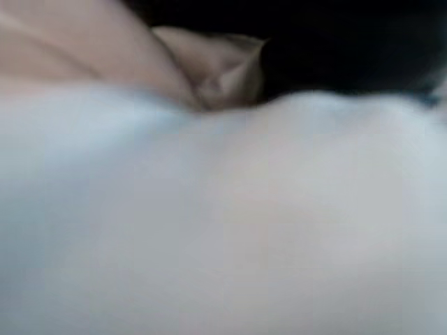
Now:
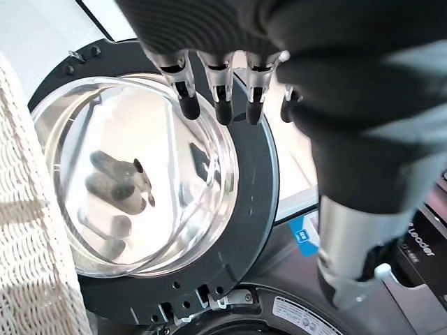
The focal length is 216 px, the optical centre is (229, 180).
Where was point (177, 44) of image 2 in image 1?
moved
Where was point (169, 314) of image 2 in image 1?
out of view
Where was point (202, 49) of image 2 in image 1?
moved
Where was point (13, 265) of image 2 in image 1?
out of view
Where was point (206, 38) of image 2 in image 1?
moved
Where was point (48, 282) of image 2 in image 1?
out of view
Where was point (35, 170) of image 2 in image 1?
out of view
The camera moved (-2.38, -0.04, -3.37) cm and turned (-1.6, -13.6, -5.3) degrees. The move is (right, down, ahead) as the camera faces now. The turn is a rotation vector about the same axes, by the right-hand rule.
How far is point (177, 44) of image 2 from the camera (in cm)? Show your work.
Same point in image 1: it moved, so can't triangulate
Estimated depth ≈ 7.9 cm
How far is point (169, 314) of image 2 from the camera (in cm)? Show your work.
Same point in image 1: out of view, so can't triangulate
Estimated depth ≈ 32.9 cm
